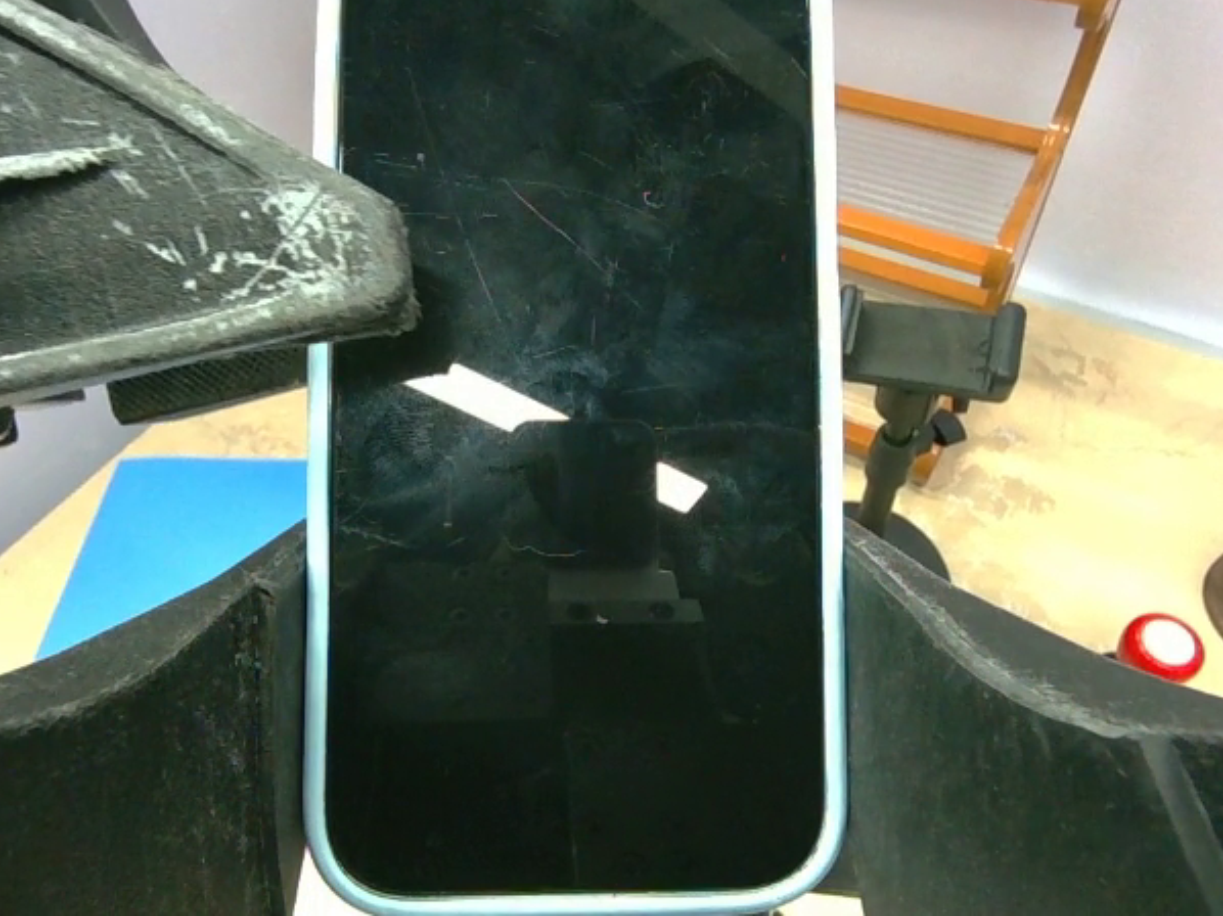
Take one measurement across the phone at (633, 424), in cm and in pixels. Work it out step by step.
True size: about 7.3 cm
Endpoints: (311, 424), (841, 424)
Apparent size = 841 - 311 = 530 px
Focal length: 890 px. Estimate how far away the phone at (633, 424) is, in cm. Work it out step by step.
Depth = focal length * true size / apparent size = 890 * 7.3 / 530 = 12.3 cm
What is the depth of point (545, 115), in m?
0.127
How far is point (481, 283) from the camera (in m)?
0.124
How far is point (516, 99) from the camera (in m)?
0.127
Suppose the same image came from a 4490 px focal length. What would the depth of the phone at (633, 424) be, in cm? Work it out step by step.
Depth = focal length * true size / apparent size = 4490 * 7.3 / 530 = 61.8 cm
